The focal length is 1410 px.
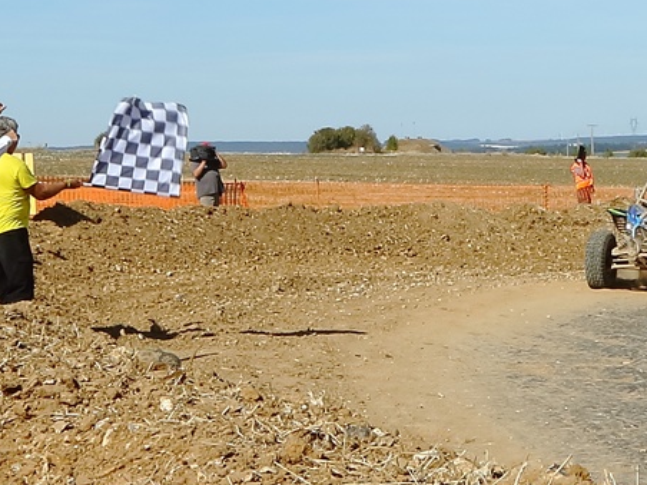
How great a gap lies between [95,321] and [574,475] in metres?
9.25

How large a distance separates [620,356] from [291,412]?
637 cm

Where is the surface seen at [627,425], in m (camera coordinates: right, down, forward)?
(2.10, 1.27, 9.64)

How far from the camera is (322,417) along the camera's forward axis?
7209mm

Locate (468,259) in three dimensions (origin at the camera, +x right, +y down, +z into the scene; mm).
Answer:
(2246, 267, 21723)

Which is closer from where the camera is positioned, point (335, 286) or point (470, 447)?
point (470, 447)

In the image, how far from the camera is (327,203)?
30.1 m

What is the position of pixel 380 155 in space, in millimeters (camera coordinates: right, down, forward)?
(2981, -4593, 74206)

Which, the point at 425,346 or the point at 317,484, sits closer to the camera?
the point at 317,484

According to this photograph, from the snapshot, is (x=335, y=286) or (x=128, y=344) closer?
(x=128, y=344)

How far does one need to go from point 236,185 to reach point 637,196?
35.9 feet

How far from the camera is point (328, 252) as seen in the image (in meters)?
21.5

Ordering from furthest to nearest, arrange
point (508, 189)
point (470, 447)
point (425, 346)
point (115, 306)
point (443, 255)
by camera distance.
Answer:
point (508, 189)
point (443, 255)
point (115, 306)
point (425, 346)
point (470, 447)

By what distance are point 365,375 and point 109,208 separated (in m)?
9.95

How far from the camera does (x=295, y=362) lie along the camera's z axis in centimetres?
1209

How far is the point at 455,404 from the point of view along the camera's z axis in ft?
34.6

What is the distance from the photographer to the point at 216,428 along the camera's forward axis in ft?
21.0

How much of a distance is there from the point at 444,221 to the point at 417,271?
10.6 feet

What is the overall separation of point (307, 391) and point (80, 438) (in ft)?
14.2

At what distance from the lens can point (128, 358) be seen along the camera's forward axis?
8.38 metres

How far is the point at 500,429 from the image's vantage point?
9.57m

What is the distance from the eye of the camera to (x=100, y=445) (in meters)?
6.40

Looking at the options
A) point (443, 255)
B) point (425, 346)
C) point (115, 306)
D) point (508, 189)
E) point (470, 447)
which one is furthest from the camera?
point (508, 189)
